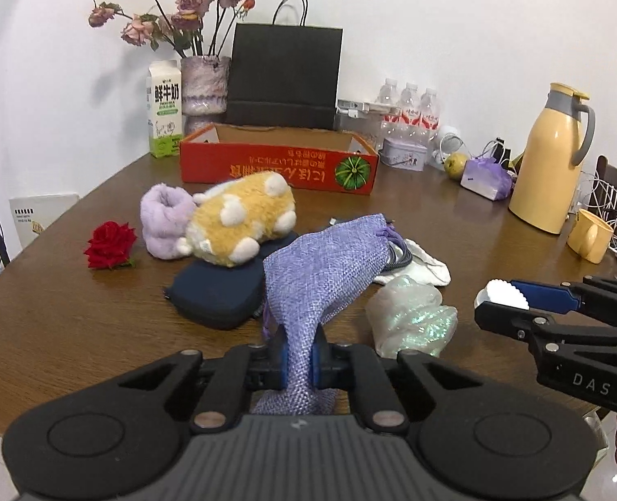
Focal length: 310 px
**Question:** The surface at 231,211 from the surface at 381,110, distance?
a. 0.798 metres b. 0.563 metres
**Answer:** b

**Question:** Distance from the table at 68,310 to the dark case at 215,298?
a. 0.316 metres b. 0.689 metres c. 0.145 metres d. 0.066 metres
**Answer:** c

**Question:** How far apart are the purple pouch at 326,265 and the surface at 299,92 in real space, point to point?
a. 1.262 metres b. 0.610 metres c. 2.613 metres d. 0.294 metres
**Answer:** b

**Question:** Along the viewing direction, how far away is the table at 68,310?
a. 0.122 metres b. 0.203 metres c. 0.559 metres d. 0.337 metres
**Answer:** b

